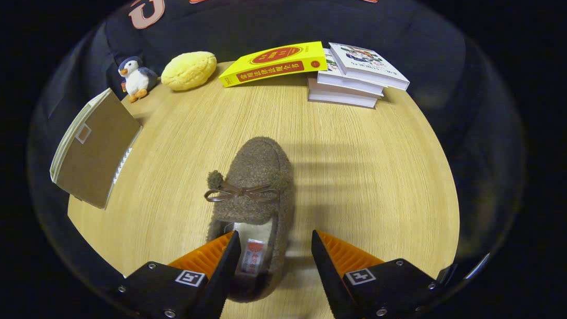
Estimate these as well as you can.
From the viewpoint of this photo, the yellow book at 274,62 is 0.31 meters away.
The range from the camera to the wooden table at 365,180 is 0.24 meters.
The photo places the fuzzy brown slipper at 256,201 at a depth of 0.16 meters.
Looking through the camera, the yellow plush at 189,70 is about 0.34 meters away.
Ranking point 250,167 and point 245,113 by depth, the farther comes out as point 245,113.
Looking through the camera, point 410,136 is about 0.29 meters away.
